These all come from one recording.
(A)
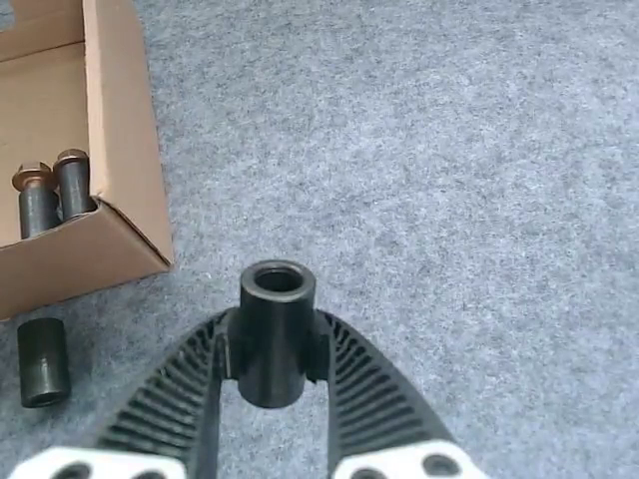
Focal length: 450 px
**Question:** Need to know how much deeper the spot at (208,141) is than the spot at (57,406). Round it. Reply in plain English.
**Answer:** I'd say 6 centimetres.

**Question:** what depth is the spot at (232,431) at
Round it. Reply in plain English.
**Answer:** I'd say 19 centimetres.

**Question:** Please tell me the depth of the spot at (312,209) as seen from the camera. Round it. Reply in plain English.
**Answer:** 23 centimetres, roughly.

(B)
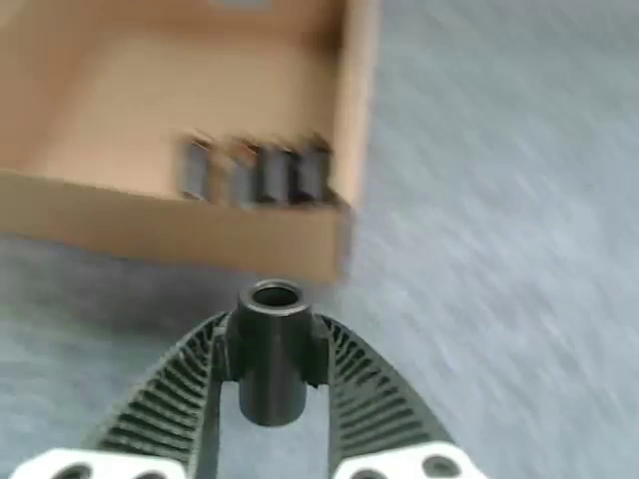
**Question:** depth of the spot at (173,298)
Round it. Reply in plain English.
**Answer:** Roughly 22 centimetres from the viewpoint.

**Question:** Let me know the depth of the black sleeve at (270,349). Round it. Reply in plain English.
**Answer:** The camera is 11 centimetres from the black sleeve at (270,349).

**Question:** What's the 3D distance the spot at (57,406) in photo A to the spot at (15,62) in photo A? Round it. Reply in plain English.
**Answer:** Roughly 24 centimetres in a straight line.

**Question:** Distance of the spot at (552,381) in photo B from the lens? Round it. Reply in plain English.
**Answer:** I'd estimate 20 centimetres.

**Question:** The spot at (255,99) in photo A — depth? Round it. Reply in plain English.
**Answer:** Depth: 27 centimetres.

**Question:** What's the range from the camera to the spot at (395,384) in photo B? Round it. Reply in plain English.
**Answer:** Estimated at 10 centimetres.

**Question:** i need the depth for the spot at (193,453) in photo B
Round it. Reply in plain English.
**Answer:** The depth is 8 centimetres.

